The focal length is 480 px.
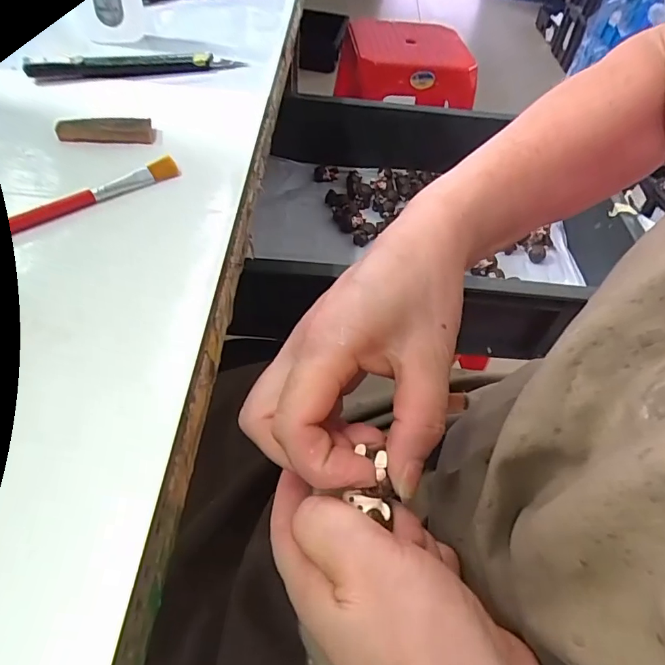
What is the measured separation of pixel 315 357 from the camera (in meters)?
0.18

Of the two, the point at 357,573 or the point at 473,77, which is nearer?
the point at 357,573

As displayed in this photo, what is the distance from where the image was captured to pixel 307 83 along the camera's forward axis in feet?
6.08

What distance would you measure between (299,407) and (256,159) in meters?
0.17

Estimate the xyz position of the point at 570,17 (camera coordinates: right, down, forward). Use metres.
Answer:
(0.993, -1.315, 1.986)

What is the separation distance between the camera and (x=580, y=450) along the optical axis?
165 millimetres

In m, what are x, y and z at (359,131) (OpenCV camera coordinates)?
(0.046, -0.336, 0.795)

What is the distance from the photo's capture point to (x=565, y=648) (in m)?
0.15

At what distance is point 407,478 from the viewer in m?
0.19

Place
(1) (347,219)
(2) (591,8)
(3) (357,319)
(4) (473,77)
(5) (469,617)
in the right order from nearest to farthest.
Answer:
(5) (469,617) → (3) (357,319) → (1) (347,219) → (4) (473,77) → (2) (591,8)

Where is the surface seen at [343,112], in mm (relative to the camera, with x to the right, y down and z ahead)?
(17, -343, 742)

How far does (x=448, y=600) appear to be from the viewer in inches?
5.88

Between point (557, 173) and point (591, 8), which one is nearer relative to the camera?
point (557, 173)

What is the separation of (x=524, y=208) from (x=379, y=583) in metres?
0.19

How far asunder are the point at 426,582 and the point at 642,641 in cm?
6.1

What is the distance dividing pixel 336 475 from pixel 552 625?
8.4cm

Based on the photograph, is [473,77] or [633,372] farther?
[473,77]

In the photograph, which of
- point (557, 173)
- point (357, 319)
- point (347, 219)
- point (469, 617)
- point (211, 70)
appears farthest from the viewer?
point (347, 219)

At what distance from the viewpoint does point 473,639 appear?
14.2cm

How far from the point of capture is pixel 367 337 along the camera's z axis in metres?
0.19

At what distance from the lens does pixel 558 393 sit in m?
0.17

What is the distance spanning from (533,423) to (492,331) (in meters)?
0.39

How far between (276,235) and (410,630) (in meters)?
0.57
